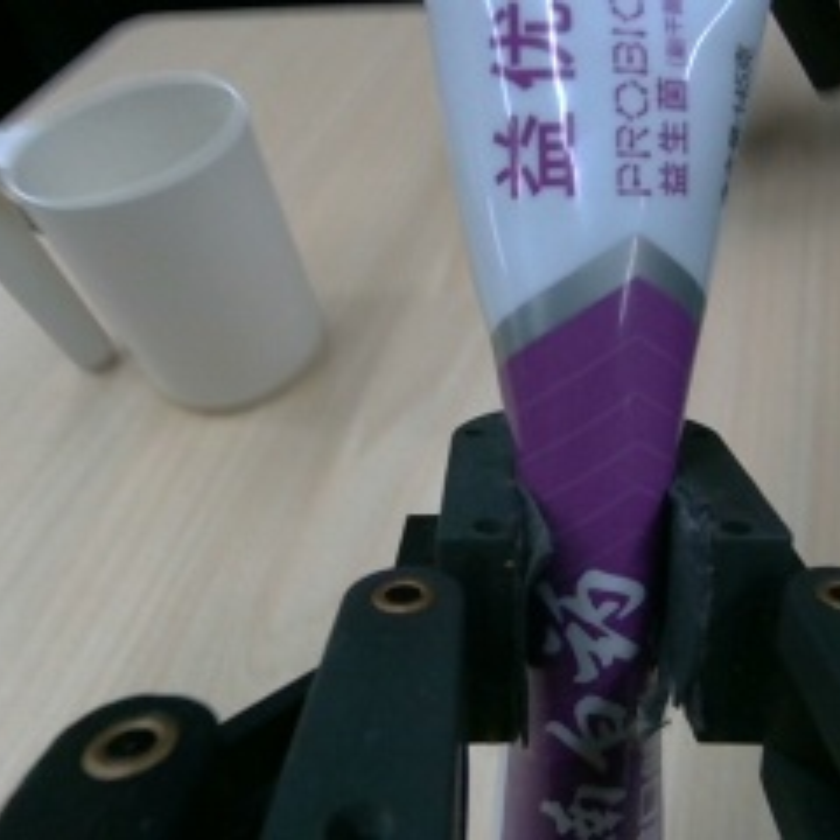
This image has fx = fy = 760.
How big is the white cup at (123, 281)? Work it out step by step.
Actual size ≈ 10.0 cm
Opposite edges: (62, 114), (164, 394)
Apparent size = √((164 − 62)² + (394 − 114)²) = 298 px
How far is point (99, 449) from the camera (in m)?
0.29
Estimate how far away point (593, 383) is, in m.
0.08
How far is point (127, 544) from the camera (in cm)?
26.0
